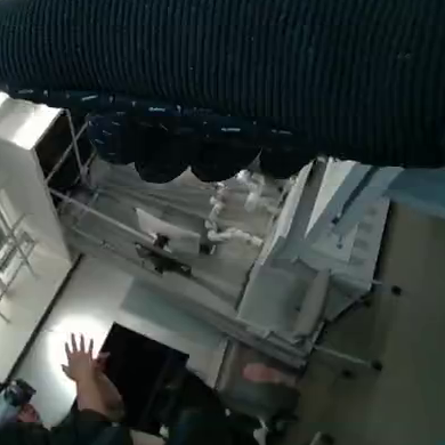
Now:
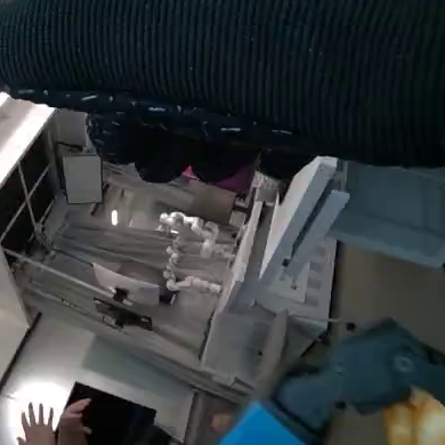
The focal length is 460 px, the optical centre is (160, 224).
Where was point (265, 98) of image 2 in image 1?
on the gripper
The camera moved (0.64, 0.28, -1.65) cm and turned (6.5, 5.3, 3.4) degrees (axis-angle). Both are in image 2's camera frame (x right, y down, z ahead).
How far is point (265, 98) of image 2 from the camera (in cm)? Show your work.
Match in image 1: it moves with the camera, so can't triangulate
Estimated depth ~ 7.0 cm
